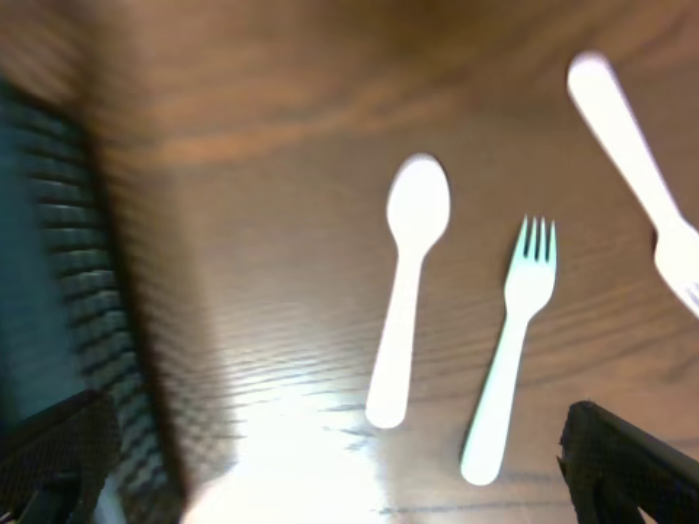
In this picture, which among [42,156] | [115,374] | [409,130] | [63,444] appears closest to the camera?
[63,444]

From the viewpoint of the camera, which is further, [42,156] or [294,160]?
[294,160]

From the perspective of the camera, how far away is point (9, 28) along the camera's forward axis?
279 mm

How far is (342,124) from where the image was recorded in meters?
0.274

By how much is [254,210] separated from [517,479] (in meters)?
0.227

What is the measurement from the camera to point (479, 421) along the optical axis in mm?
284

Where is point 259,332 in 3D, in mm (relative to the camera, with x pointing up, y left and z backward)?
(-43, 55, -287)

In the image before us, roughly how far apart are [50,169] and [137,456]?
6.18 inches

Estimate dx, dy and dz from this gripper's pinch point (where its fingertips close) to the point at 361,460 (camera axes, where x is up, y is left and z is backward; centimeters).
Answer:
(-8.8, -1.0, -19.6)

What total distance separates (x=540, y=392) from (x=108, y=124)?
0.305 m

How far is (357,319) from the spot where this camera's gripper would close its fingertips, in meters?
0.188

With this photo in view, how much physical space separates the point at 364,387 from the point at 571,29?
0.236 m

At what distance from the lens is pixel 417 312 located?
281 millimetres

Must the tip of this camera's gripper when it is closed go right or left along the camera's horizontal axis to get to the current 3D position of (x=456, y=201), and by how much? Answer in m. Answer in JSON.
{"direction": "right", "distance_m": 0.064}

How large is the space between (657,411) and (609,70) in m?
0.197

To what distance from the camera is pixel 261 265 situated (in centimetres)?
28.3

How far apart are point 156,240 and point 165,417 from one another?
0.364 ft

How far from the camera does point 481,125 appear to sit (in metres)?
0.270

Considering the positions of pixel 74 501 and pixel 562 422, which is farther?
pixel 562 422

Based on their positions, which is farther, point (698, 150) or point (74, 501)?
point (698, 150)

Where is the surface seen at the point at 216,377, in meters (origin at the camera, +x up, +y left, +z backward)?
(-0.072, 0.083, -0.290)

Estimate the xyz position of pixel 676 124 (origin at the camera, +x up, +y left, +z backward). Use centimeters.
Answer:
(7.7, -18.2, -26.5)

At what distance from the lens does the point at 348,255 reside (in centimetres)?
28.0

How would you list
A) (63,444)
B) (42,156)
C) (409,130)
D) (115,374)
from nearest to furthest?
(63,444) → (42,156) → (115,374) → (409,130)

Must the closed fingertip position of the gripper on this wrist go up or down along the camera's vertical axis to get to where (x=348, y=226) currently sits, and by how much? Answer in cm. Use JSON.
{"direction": "up", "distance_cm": 5.5}

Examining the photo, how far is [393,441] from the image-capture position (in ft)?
0.946

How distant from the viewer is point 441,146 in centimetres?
27.2
